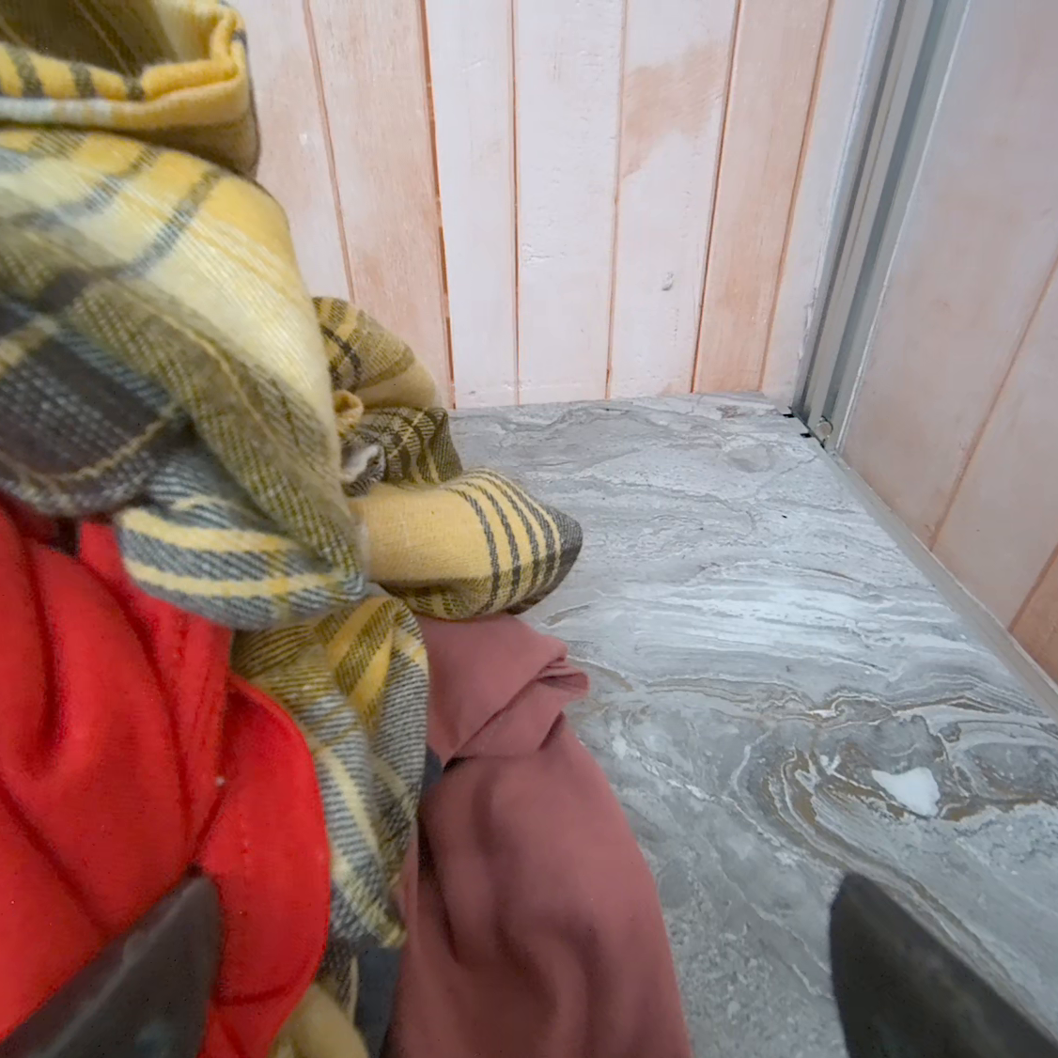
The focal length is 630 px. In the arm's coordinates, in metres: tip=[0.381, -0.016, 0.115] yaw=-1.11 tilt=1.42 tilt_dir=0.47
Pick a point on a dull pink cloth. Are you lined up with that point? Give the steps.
Dull pink cloth: at (521, 878)
Going straight down, the gripper lands: below the picture
Gap right in the picture ≈ -0.003 m
Gap up in the picture ≈ 0.048 m
Picture right, in the arm's axes = (cos(yaw), sin(yaw)) = (cos(-1.11), sin(-1.11)) = (0.445, -0.896)
Picture up, in the arm's axes = (-sin(yaw), cos(yaw)) = (0.896, 0.445)
Move = gap right · picture right + gap up · picture up = -0.003 · (0.445, -0.896) + 0.048 · (0.896, 0.445) = (0.042, 0.024) m
Goal = tip + move = (0.381, -0.016) + (0.042, 0.024) = (0.423, 0.008) m
Length of the move = √(0.042² + 0.024²) = 0.048 m
Lined up (within 0.02 m)? 0.048 ≥ 0.02, so no
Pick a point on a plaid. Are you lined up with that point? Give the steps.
Plaid: at (3, 292)
Going straight down, the gripper lands: below the picture
Gap right in the picture ≈ -0.062 m
Gap up in the picture ≈ 0.035 m
Picture right, in the arm's axes = (cos(yaw), sin(yaw)) = (cos(-1.11), sin(-1.11)) = (0.445, -0.896)
Picture up, in the arm's axes = (-sin(yaw), cos(yaw)) = (0.896, 0.445)
Move = gap right · picture right + gap up · picture up = -0.062 · (0.445, -0.896) + 0.035 · (0.896, 0.445) = (0.004, 0.071) m
Goal = tip + move = (0.381, -0.016) + (0.004, 0.071) = (0.385, 0.055) m
Length of the move = √(0.004² + 0.071²) = 0.071 m
Lined up (within 0.02 m)? 0.071 ≥ 0.02, so no
